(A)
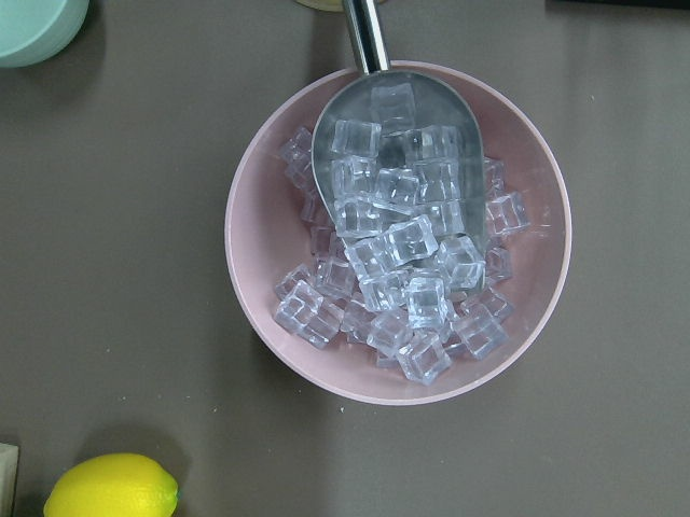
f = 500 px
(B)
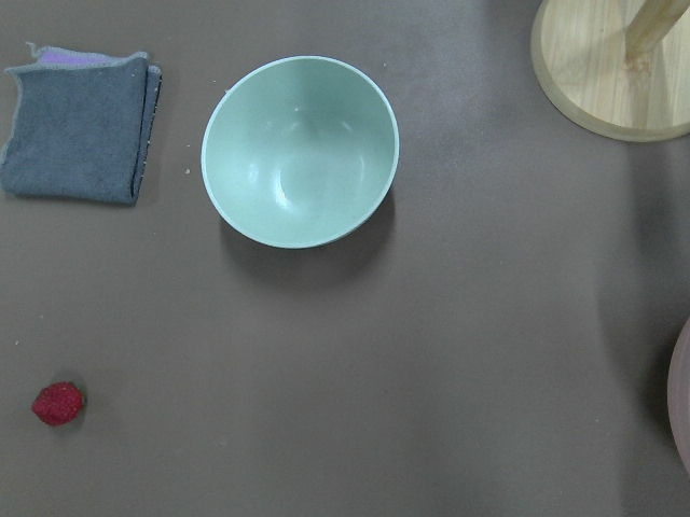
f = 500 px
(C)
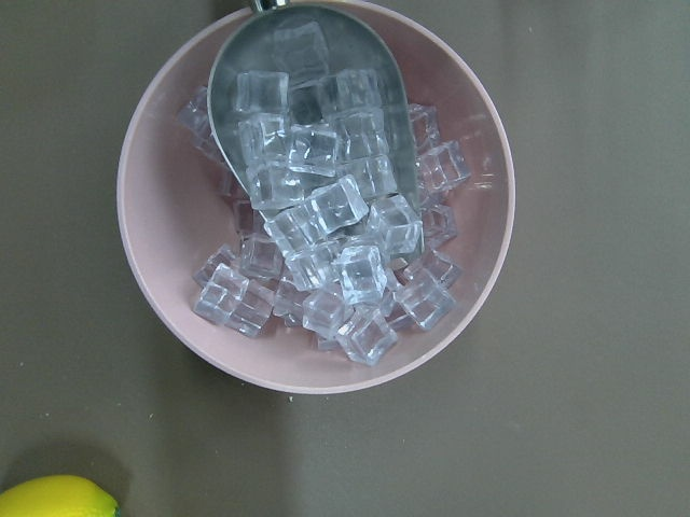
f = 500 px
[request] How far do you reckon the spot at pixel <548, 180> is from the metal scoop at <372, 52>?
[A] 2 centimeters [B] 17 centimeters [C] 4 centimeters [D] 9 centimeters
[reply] B
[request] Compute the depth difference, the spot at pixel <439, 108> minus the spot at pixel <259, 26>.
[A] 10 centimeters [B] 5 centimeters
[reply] B
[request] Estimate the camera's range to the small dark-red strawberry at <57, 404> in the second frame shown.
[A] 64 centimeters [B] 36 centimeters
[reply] B
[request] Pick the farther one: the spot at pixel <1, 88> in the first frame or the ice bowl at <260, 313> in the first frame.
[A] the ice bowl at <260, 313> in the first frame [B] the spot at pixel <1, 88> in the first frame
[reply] B
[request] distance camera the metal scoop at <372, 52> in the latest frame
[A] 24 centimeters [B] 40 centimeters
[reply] A
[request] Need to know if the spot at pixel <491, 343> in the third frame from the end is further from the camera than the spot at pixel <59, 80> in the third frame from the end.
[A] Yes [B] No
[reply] B
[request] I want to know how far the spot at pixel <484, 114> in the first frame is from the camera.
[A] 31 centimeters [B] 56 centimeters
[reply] A
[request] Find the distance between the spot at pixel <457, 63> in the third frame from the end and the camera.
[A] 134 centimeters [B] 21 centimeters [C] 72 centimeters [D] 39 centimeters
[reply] D
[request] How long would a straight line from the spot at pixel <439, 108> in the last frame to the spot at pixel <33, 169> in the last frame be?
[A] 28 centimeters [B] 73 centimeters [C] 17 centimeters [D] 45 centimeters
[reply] A
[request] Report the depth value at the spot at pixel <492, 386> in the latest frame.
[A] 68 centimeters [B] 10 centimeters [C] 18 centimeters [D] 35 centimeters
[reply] D
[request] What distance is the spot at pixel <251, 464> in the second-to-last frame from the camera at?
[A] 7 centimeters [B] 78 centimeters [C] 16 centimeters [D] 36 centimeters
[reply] D
